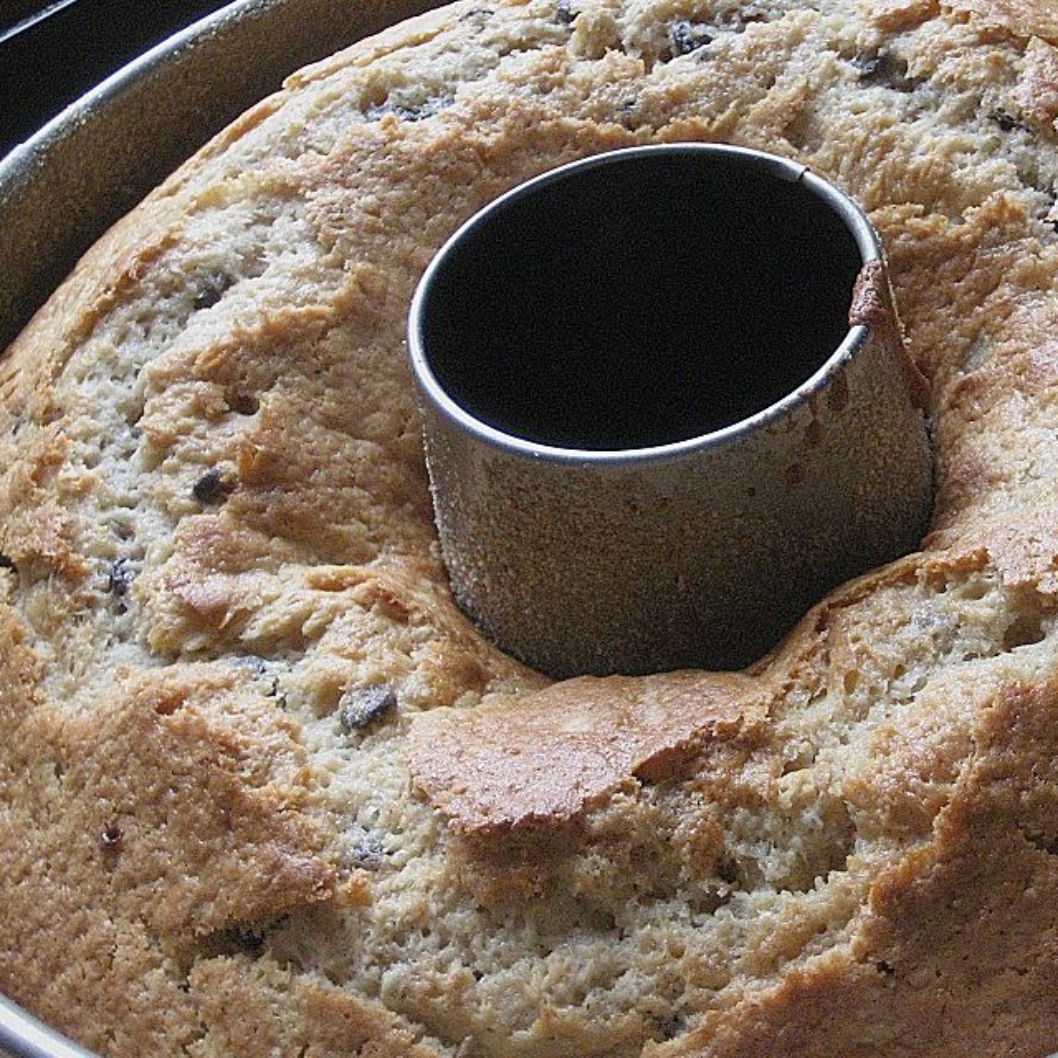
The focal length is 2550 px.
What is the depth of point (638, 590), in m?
0.359
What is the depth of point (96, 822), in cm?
35.1
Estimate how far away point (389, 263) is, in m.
0.401
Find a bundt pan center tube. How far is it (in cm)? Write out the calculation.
Pixel: (663, 407)
Endpoints: (574, 675), (743, 149)
Size in the image = sqrt((743 - 574)^2 + (675 - 149)^2) = 552 px
Actual size ≈ 8.0 cm
Distance = focal length * actual size / size in the image = 2550 * 8.0 / 552 = 37.0 cm
